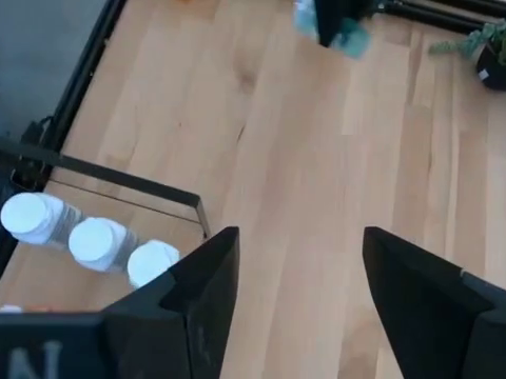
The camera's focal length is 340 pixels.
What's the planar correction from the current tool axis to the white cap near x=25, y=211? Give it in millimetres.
Left 233 mm, down 75 mm.

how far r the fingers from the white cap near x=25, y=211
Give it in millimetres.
Approximately 312 mm.

